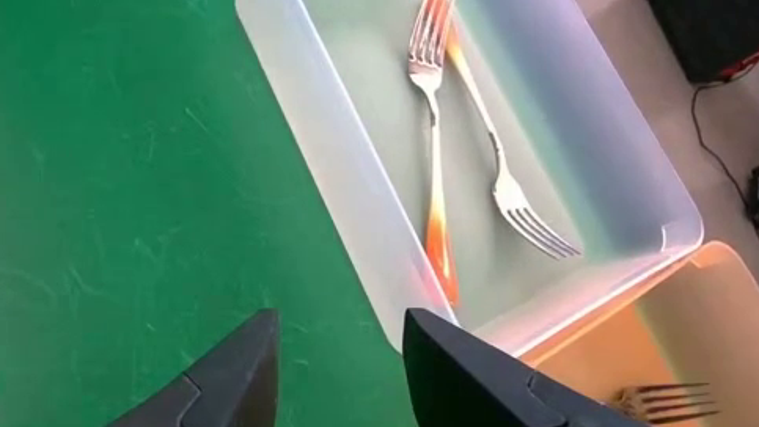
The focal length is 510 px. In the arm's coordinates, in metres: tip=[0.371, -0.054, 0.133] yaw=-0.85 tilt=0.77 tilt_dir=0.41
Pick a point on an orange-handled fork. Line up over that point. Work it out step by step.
Orange-handled fork: pixel (428, 41)
Going straight down, the gripper lands at: (239, 394)
Gap right in the picture: about 0.114 m
Gap up in the picture: about 0.230 m
Picture right, in the arm's axes = (cos(yaw), sin(yaw)) = (cos(-0.85), sin(-0.85)) = (0.660, -0.751)
Picture up, in the arm's axes = (-sin(yaw), cos(yaw)) = (0.751, 0.660)
Move = gap right * picture right + gap up * picture up = 0.114 * (0.660, -0.751) + 0.230 * (0.751, 0.660) = (0.248, 0.066) m
New position = tip + move = (0.371, -0.054) + (0.248, 0.066) = (0.619, 0.012) m
Length of the move = sqrt(0.248^2 + 0.066^2) = 0.257 m
Already lined up (within 0.02 m)? 0.257 >= 0.02, so no
